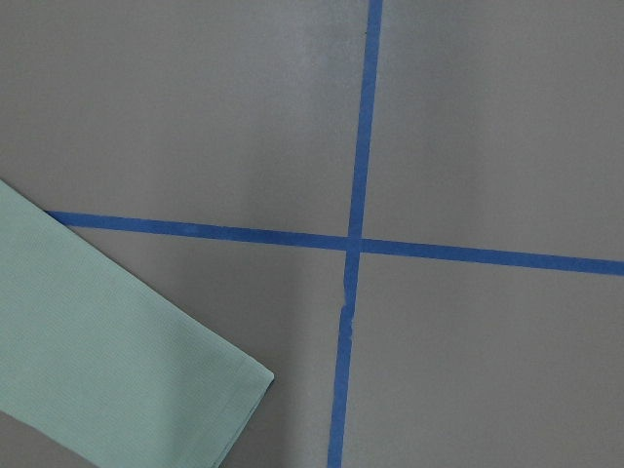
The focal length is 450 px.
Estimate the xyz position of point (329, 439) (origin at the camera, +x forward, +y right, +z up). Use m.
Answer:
(0.325, 0.011, -0.149)

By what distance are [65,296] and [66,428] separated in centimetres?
9.7

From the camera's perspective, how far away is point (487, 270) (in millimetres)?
326

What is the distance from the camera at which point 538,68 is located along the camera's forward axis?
33.1 centimetres

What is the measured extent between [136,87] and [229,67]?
73mm

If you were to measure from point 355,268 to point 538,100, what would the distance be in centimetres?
18.2

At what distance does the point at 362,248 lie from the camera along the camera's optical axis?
331mm

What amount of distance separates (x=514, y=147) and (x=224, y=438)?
29.9 centimetres

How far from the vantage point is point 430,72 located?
0.334 metres

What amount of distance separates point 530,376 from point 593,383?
1.74 inches

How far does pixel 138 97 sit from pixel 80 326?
0.584 ft

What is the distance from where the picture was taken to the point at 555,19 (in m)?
0.332

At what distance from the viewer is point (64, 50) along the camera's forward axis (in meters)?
0.347

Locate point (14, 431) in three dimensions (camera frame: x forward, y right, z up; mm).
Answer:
(335, -223, -149)

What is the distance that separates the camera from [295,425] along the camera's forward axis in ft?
1.072

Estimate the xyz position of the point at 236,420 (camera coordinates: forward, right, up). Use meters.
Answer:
(0.328, -0.056, -0.137)

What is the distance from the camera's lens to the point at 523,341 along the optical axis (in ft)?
1.059

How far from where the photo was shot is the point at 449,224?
0.329 metres
